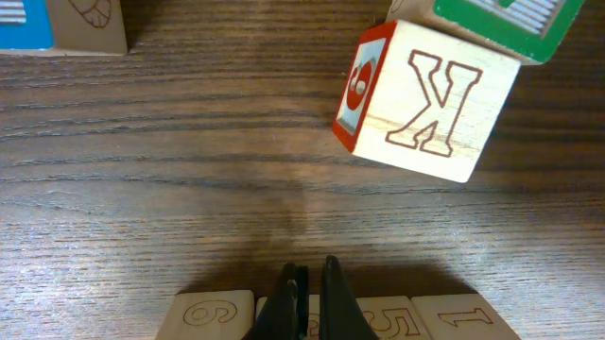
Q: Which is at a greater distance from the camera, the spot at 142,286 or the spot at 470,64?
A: spot at 142,286
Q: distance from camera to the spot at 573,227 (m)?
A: 0.117
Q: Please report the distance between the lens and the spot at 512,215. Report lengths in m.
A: 0.113
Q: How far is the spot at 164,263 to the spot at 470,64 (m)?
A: 0.111
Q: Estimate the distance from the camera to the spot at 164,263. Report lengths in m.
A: 0.110
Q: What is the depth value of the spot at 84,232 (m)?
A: 0.104
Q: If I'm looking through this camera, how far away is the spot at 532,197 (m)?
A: 0.111
